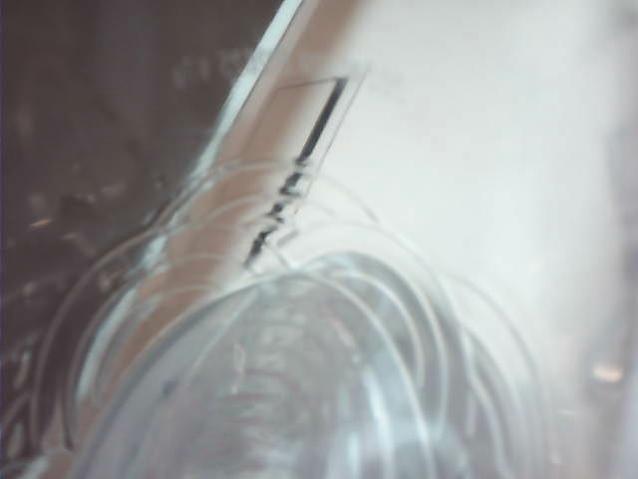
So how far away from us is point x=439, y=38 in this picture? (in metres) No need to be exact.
From the viewpoint of this photo, point x=439, y=38 is 0.29 metres away.
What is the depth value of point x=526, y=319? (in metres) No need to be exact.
Relative to the camera, point x=526, y=319 sits at a depth of 0.17 metres.
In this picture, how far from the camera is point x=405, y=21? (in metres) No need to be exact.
The distance between the lens and point x=405, y=21 is 0.33 metres.
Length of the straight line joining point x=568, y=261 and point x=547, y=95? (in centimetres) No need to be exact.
Taking depth into account, point x=568, y=261 and point x=547, y=95 are 9 centimetres apart.
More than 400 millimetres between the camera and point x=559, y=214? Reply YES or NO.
NO
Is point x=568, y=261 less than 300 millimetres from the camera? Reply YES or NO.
YES
